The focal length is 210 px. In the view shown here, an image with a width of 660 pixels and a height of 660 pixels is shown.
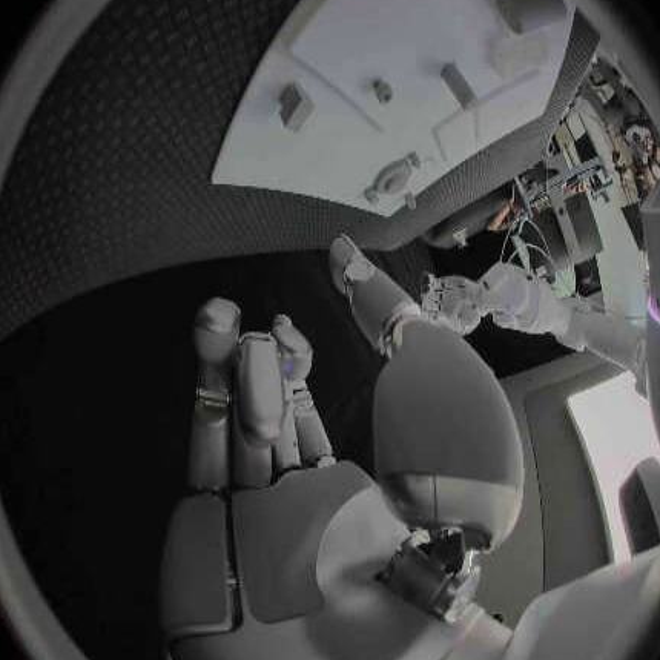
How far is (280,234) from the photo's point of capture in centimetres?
30.9

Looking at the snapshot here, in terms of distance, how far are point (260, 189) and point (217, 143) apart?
0.250ft

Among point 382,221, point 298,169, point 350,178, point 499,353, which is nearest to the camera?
point 298,169

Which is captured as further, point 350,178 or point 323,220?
point 323,220

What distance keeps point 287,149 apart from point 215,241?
13.4 centimetres

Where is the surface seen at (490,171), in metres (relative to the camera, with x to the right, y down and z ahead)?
(0.417, -0.344, 0.386)

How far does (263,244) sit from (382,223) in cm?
30.7

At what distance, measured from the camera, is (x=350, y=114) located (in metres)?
0.15

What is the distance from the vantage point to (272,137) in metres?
0.15

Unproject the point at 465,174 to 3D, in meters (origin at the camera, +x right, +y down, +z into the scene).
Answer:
(0.313, -0.297, 0.370)

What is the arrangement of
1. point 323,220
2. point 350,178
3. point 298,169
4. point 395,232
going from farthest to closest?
point 395,232
point 323,220
point 350,178
point 298,169

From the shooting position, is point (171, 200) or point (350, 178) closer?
point (171, 200)

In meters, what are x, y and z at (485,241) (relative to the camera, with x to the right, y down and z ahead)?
(1.861, -0.882, 1.983)

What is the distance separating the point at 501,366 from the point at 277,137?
322.9cm

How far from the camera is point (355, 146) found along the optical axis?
0.20 metres

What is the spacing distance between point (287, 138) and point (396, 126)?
11.7 centimetres

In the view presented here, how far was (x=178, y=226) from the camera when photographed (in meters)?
0.17

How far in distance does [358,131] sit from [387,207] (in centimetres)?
24.1

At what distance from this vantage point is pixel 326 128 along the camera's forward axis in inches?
6.35

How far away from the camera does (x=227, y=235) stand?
24.0cm

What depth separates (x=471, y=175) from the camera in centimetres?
38.8

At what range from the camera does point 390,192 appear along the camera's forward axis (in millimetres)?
291

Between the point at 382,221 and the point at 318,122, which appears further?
the point at 382,221
